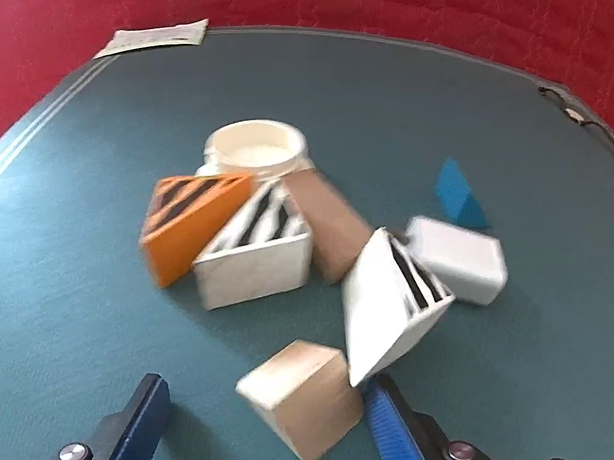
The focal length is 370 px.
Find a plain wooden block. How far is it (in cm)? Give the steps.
Pixel: (304, 401)
Opposite edges: (270, 428), (345, 358)
Apparent size = sqrt((345 - 270)**2 + (428 - 358)**2) = 103 px
Actual size ~ 3.2 cm
Depth = focal length * actual size / apparent size = 370 * 3.2 / 103 = 11.5 cm
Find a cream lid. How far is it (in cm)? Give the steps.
Pixel: (256, 148)
Opposite edges: (205, 149), (307, 149)
Apparent size = 307 - 205 = 102 px
Actual size ~ 5.3 cm
Depth = focal length * actual size / apparent size = 370 * 5.3 / 102 = 19.2 cm
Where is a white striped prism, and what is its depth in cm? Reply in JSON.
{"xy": [256, 259], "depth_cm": 13.4}
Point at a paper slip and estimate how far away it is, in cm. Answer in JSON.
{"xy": [154, 35], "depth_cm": 40.8}
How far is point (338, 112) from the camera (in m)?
0.260
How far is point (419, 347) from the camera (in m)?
0.139
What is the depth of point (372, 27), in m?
0.443
